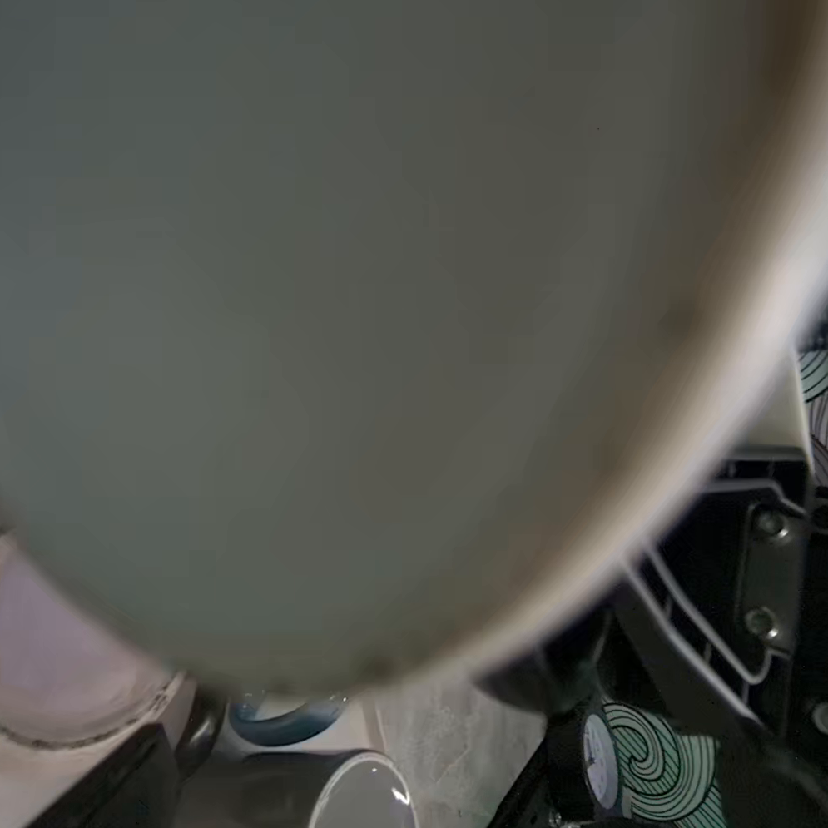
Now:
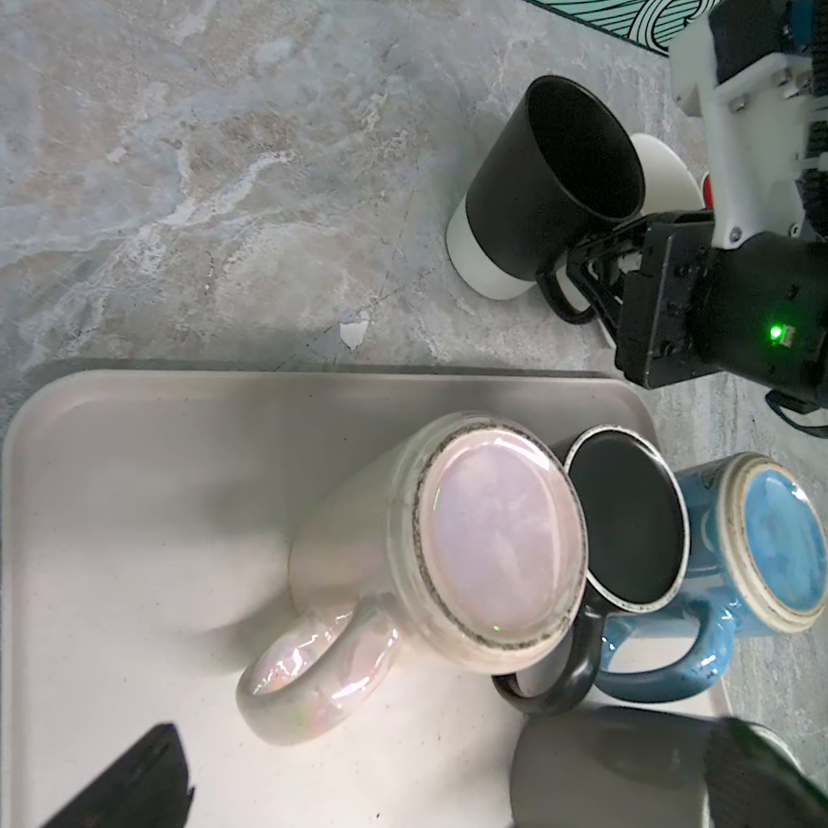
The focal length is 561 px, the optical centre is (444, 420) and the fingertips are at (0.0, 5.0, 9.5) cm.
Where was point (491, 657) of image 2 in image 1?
[52, 757]
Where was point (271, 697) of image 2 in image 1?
out of view
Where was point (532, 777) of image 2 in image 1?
out of view
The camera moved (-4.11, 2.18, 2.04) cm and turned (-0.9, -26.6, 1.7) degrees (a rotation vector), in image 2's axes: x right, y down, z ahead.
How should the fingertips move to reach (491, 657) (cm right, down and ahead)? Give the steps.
Same point in image 1: (52, 757)
Lens distortion: small
Corrected for the turn = (52, 757) rotated by (0.9, 26.6, -1.7) degrees = (371, 696)
Shift in x = 371 − 491 = -120 px
Pixels from centre = 371 − 444 = -73 px
Depth = (focal length × move right − pixels from centre × move ahead) ÷ shift = (561 × (-4.11) − (-73) × 2.04) ÷ (-120) = (-2305.71 − (-148.92)) ÷ (-120) = -2156.79 ÷ (-120) = 18.0 cm
Right of the camera ≈ 1.5 cm
Down from the camera ≈ 7.1 cm
From the fingertips = (right, down, depth) − fingertips = (1.5, 7.1, 18.0) − (0.0, 5.0, 9.5) = (1.5, 2.1, 8.5) cm
Between the fingers? no
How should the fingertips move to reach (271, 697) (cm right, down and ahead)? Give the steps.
Same point in image 1: out of view, so can't triangulate
Depth by eye ≈ 18.4 cm
Right of the camera ≈ -5.7 cm
Down from the camera ≈ 8.5 cm
From the fingertips = (right, down, depth) − fingertips = (-5.7, 8.5, 18.4) − (0.0, 5.0, 9.5) = (-5.7, 3.5, 8.9) cm
Between the fingers? no
